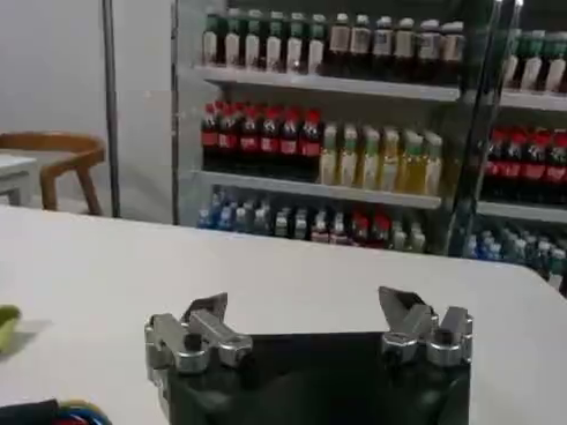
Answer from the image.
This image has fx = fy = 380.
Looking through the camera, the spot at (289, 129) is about 1339 millimeters away.
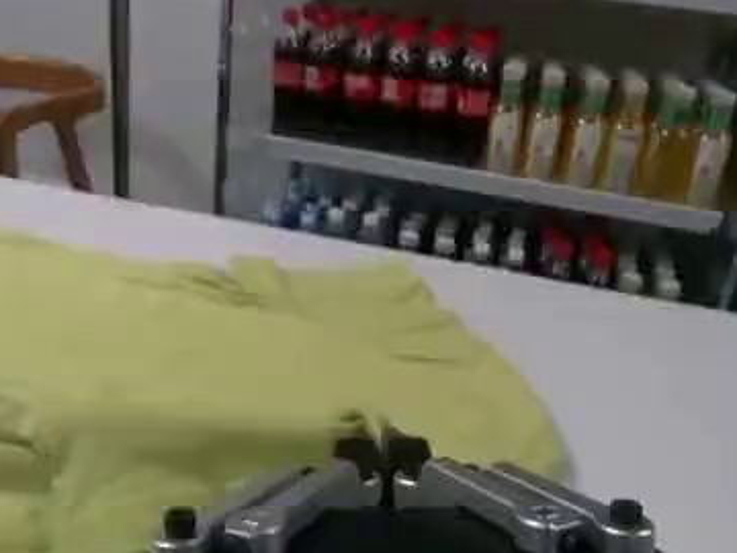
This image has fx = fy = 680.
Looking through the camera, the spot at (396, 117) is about 1330 millimeters away.
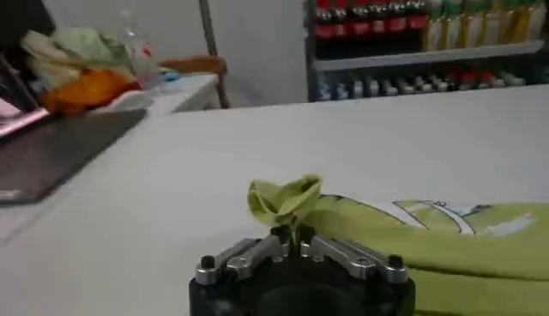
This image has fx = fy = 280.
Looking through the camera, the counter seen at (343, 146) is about 421 millimeters away.
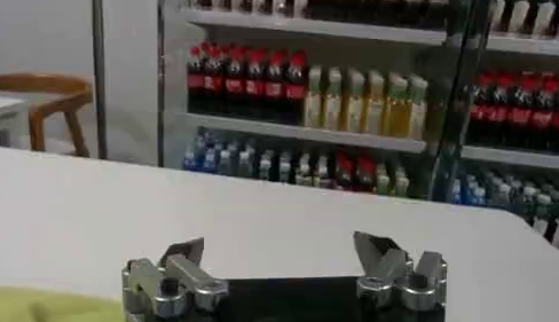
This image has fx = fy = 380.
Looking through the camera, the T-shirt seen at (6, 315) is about 313 millimeters away.
